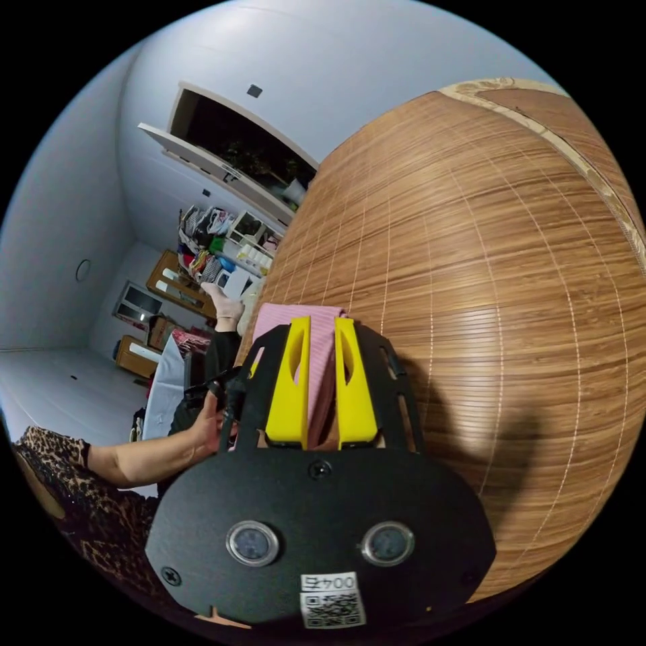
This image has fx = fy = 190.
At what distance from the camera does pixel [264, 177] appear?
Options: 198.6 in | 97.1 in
97.1 in

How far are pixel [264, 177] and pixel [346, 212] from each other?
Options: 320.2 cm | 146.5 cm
320.2 cm

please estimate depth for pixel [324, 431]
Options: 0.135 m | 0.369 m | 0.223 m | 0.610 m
0.223 m

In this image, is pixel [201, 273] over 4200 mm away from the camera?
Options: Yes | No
No

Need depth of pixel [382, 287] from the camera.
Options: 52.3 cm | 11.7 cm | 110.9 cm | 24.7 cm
24.7 cm

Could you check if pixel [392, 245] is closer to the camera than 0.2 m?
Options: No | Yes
No

